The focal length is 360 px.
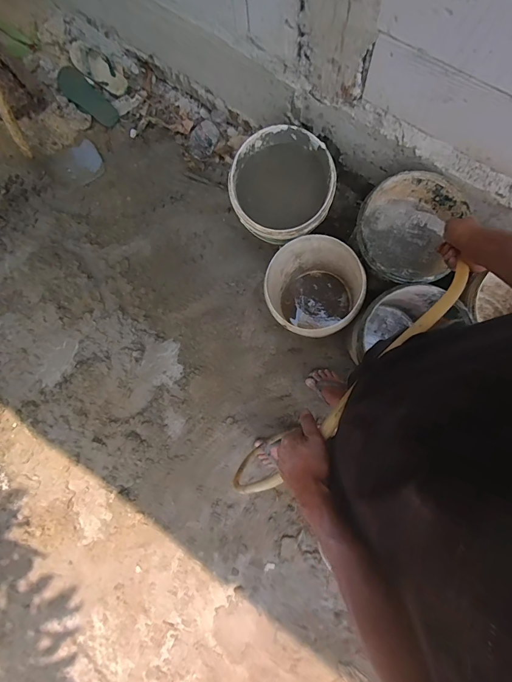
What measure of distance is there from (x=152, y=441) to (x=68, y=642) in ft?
2.755

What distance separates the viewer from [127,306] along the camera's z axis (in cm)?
138.1

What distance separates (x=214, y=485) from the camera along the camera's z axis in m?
1.393

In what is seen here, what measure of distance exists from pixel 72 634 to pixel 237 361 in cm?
123.3

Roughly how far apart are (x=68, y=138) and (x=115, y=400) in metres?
1.050

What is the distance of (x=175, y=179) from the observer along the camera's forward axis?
56.08 inches

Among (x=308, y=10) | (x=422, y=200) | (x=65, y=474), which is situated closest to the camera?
(x=308, y=10)

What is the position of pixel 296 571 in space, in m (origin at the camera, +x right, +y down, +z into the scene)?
(0.153, 0.873, 1.370)

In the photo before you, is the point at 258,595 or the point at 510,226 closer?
the point at 510,226

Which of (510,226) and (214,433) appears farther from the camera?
(214,433)

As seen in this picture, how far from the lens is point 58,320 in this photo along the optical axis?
133.7 centimetres

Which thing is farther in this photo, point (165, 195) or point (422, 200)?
point (165, 195)

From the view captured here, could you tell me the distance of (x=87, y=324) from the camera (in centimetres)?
133.7

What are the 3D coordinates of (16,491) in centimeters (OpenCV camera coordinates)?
(-90.9, 57.2, 137.7)

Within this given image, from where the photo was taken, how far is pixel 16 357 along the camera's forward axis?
4.408 ft

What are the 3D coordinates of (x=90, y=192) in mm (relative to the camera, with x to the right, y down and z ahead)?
(-659, -594, 1447)

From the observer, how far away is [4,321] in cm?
133.1

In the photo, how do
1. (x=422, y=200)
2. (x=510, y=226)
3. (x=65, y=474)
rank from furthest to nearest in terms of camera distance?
(x=65, y=474)
(x=422, y=200)
(x=510, y=226)

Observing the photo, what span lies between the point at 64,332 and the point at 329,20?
4.052 feet

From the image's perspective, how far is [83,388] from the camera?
1347 mm

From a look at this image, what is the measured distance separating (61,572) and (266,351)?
119.9 centimetres

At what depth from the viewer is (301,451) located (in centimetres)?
54.0

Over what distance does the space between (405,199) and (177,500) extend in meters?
1.333
